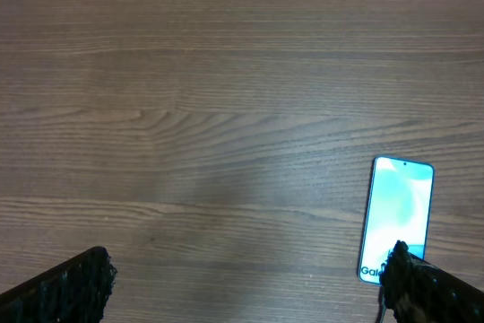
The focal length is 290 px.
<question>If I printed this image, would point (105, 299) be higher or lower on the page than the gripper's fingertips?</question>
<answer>lower</answer>
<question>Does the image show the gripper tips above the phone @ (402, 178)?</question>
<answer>no</answer>
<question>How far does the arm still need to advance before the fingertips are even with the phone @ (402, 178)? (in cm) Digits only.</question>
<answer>24.9</answer>
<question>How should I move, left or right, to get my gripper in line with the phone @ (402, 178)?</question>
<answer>right</answer>
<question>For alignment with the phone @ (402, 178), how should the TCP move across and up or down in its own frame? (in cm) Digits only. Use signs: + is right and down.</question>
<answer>18.8, 10.7</answer>
